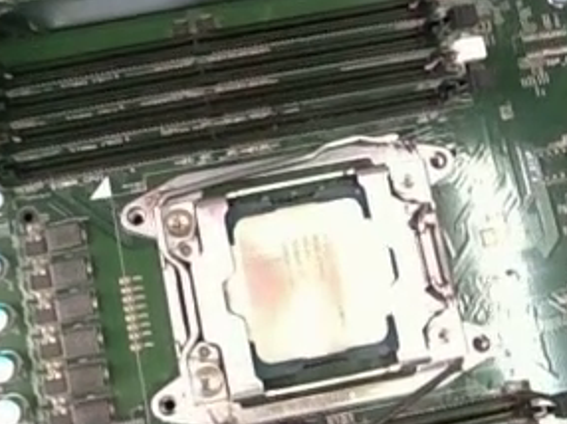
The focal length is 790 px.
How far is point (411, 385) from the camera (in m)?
0.23
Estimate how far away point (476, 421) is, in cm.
22.6
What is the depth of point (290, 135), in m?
0.24
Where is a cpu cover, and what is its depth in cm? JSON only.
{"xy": [191, 260], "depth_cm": 23.2}
